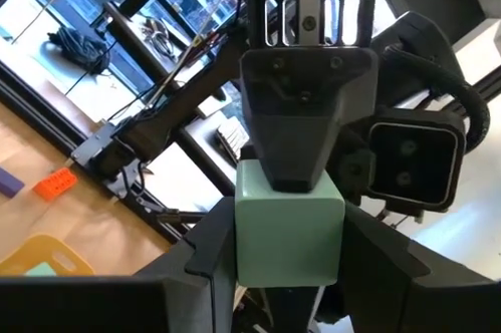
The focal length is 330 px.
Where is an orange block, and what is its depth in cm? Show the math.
Position in the image: (60, 182)
Endpoints: (39, 195), (73, 173)
Size in pixels = √((73 − 39)² + (195 − 173)²) = 40 px
True size ≈ 7.0 cm
Distance = focal length × true size / size in pixels = 330 × 7.0 / 40 = 57.8 cm
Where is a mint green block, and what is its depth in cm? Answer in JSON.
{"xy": [287, 223], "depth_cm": 9.0}
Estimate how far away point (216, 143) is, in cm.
120.8
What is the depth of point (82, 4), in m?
2.930
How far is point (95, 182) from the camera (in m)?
0.629
